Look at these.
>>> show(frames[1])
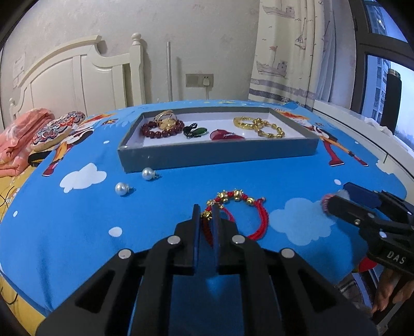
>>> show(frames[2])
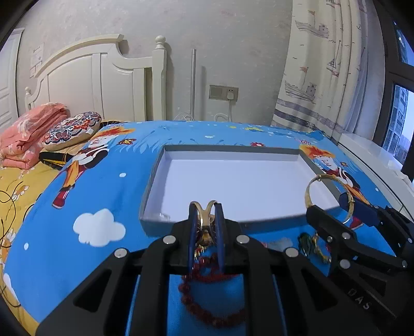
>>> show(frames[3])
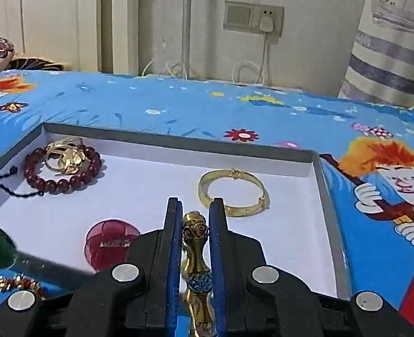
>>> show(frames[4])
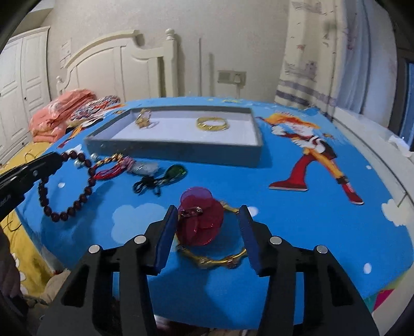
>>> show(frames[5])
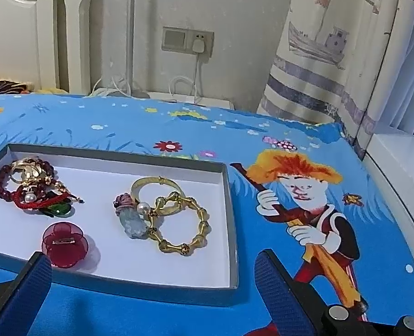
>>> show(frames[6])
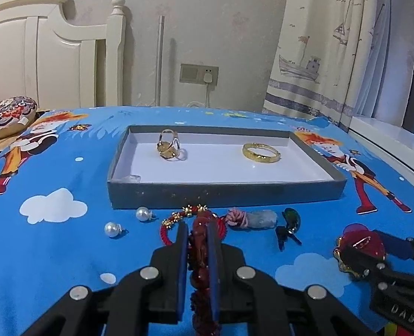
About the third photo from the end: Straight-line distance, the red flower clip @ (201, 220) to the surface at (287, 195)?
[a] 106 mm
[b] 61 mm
[a] 106 mm

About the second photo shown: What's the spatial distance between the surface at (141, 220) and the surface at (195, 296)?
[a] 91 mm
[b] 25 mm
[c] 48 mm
[a] 91 mm

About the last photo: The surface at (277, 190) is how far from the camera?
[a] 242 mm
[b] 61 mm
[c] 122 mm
[a] 242 mm

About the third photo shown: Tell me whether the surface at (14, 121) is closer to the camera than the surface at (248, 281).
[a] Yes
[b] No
[b] No

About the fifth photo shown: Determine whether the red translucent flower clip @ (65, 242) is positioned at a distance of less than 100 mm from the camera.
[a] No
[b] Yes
[a] No

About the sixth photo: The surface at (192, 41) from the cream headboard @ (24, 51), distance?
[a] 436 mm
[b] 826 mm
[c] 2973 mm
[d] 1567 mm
[b] 826 mm

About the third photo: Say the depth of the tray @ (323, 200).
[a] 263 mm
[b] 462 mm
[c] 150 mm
[a] 263 mm

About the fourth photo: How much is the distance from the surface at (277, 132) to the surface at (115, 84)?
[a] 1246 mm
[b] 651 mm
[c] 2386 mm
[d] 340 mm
[a] 1246 mm

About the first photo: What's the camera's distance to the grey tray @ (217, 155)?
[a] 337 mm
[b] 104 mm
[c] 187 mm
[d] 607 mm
[c] 187 mm

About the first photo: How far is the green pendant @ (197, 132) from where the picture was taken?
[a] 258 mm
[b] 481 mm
[a] 258 mm

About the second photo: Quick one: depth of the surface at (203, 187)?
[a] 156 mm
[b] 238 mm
[b] 238 mm

